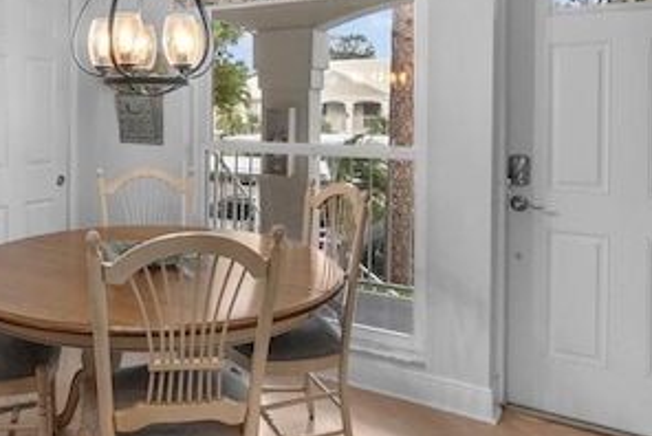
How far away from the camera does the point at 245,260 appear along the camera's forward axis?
5.23ft

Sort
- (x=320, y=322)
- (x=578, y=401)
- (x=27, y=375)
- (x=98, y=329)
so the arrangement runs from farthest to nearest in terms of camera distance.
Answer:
(x=578, y=401)
(x=320, y=322)
(x=27, y=375)
(x=98, y=329)

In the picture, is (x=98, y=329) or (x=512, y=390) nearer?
(x=98, y=329)

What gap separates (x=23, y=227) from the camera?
3503 mm

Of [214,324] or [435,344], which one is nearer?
[214,324]

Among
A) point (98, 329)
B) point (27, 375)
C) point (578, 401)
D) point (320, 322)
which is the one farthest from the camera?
point (578, 401)

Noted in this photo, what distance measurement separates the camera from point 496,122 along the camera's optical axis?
309 cm

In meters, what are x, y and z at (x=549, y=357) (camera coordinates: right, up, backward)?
(0.93, -0.58, -3.28)

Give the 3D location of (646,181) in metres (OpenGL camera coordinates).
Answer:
(1.26, 0.17, -3.02)

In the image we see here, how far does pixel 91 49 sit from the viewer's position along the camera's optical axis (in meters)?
2.17

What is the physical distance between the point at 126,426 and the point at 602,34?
2459mm

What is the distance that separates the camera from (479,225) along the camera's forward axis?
3124mm

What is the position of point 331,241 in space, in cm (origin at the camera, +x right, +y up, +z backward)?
(1, -9, -288)

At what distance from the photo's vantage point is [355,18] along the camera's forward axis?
11.1 ft

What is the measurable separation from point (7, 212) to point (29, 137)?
0.44 metres

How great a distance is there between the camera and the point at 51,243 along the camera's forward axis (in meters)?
2.55

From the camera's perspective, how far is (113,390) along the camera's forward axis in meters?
1.82

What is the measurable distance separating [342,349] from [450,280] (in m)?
0.84

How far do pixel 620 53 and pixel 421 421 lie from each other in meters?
1.75

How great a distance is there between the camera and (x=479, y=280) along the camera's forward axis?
316cm

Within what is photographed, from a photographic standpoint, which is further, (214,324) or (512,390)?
(512,390)

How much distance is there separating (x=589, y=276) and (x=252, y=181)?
1653 millimetres

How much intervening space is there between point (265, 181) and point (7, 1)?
173 cm
